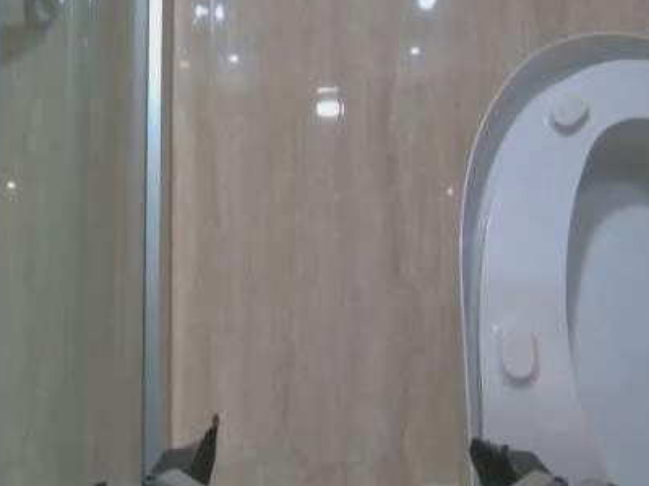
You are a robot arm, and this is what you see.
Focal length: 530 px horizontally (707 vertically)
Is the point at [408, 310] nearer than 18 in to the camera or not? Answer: nope
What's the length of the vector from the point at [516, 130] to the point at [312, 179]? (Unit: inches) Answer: It's about 14.8 in.
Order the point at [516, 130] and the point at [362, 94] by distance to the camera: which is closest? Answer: The point at [516, 130] is closer to the camera.
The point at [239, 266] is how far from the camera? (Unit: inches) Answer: The depth is 32.7 in.
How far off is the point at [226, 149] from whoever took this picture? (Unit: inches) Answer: The camera is 34.4 in from the point at [226, 149].
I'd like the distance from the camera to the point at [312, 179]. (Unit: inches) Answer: Roughly 33.6 in from the viewpoint.
